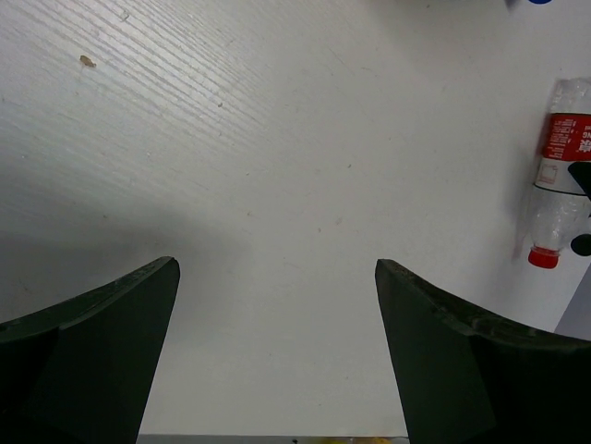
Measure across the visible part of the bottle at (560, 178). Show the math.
Real span ≈ 21.4 cm
Edges: (558, 257), (564, 81)
Span in pixels = √((564 − 558)² + (257 − 81)²) = 176 px
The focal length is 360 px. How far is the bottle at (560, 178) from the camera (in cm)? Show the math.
Depth = focal length × real span ÷ span in pixels = 360 × 21.4 ÷ 176 = 43.8 cm
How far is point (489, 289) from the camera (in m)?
0.479
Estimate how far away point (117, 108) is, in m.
0.187
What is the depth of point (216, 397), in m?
0.282
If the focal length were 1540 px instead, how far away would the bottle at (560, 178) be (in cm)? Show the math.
Depth = focal length × real span ÷ span in pixels = 1540 × 21.4 ÷ 176 = 187.2 cm
